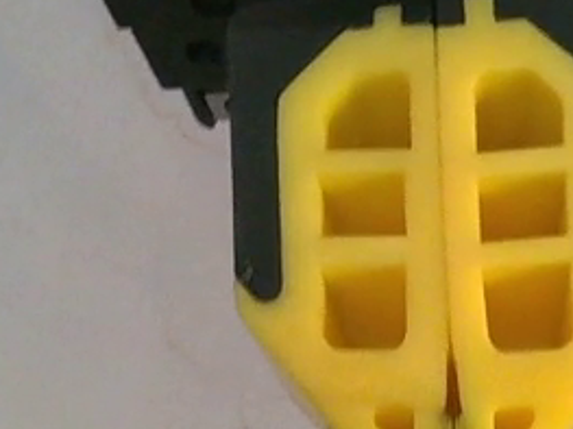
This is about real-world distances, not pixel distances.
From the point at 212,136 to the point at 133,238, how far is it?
0.067 metres

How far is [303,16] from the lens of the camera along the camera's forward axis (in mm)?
113

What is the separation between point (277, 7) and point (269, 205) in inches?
1.08

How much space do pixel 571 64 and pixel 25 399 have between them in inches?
14.02

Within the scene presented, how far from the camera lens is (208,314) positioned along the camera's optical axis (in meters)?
0.398

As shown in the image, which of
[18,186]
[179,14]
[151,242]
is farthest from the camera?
[18,186]

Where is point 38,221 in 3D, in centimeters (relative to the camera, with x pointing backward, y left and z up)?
(-46.5, 12.6, -0.4)

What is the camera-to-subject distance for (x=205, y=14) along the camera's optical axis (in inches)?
5.30

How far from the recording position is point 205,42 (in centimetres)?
14.2

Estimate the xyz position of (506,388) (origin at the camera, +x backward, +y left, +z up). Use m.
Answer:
(-0.095, -0.025, -0.020)

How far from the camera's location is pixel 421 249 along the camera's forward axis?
10.0 cm

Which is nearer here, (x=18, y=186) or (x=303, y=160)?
(x=303, y=160)

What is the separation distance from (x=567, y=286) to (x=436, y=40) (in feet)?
0.112

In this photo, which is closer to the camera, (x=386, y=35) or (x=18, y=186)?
(x=386, y=35)

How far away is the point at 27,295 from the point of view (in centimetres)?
44.0

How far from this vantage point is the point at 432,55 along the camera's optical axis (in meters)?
0.106

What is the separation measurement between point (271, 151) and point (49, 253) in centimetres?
36.3

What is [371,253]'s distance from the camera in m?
0.101

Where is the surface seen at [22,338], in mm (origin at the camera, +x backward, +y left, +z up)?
(-425, 124, -60)

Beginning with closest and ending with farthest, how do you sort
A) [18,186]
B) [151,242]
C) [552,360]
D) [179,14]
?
1. [552,360]
2. [179,14]
3. [151,242]
4. [18,186]

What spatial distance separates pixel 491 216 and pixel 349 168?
0.018m

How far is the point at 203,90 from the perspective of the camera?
0.499ft

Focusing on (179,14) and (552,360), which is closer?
(552,360)
